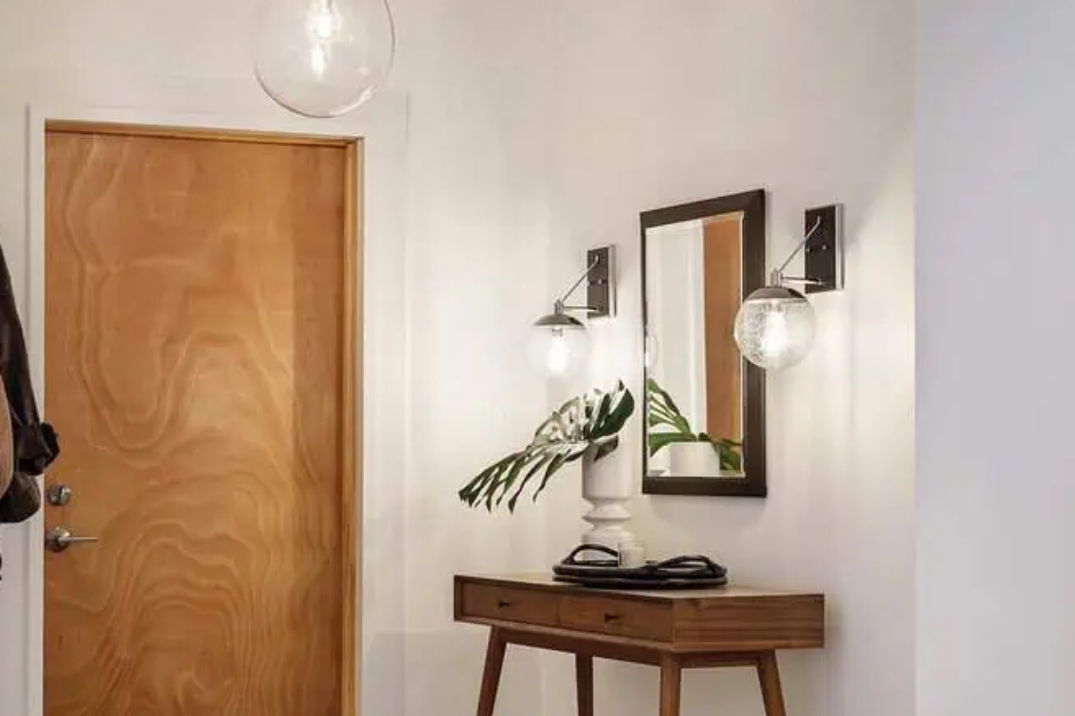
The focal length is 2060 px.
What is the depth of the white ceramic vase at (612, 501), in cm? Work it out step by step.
Endpoints: (618, 438), (636, 564)
True size ~ 32.8 cm
Size in pixels = sqrt((636 - 618)**2 + (564 - 438)**2) = 127 px
Depth = focal length * true size / size in pixels = 2060 * 32.8 / 127 = 532.0 cm
